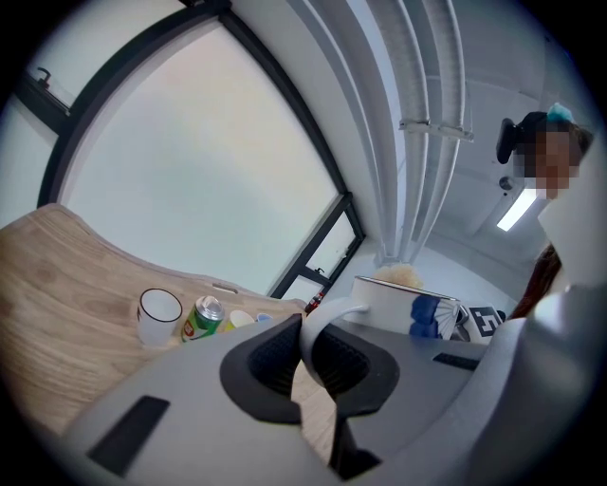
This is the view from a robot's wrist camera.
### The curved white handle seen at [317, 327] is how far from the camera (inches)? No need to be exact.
About 3 in

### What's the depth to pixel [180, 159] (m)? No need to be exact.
About 0.49 m

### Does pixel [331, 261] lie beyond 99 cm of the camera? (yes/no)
Yes

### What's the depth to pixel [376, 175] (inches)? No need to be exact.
About 38 in

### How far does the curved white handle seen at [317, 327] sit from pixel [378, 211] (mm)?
About 1399 mm

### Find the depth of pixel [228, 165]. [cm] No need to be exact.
About 65 cm

